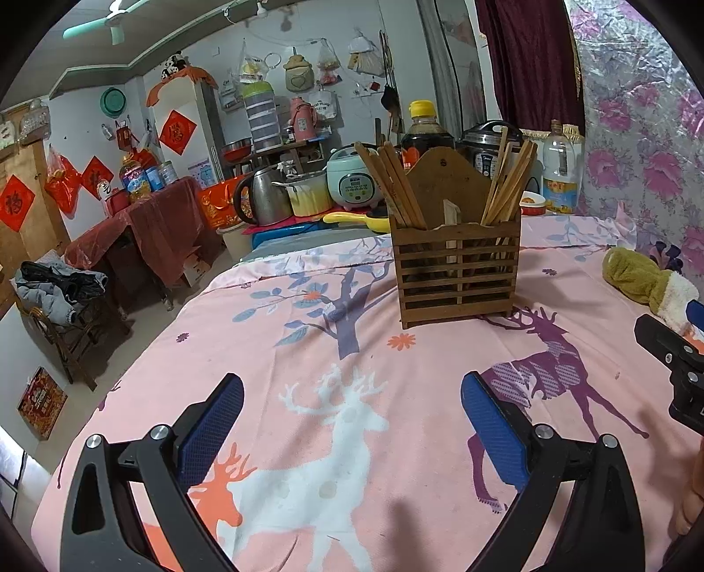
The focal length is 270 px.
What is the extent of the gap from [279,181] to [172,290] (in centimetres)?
135.3

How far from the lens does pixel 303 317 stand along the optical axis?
356mm

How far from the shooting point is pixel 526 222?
519mm

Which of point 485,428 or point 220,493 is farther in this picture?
point 220,493

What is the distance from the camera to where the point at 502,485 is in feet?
0.436

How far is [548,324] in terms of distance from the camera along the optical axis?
25.5 cm

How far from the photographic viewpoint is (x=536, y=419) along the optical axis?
0.168 m

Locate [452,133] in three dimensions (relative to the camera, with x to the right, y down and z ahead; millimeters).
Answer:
(806, -1356, 1794)

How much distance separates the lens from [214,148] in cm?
185.5

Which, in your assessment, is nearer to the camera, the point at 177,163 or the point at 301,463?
the point at 301,463

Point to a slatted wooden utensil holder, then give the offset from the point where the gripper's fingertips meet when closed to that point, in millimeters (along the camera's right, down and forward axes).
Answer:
[457,268], offset (112, -68, 143)

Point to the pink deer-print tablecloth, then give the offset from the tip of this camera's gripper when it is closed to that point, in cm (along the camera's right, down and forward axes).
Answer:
(307, 396), offset (-4.3, 5.6, 11.0)

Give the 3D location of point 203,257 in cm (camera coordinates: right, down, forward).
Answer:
(-118.0, -33.5, 187.7)

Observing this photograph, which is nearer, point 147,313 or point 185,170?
point 147,313

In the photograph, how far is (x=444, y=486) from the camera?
0.480 feet

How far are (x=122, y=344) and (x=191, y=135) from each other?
1742 millimetres

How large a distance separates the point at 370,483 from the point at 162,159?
290.2 centimetres

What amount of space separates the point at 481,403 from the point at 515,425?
0.023 meters

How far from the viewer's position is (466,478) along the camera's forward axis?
14.7 centimetres
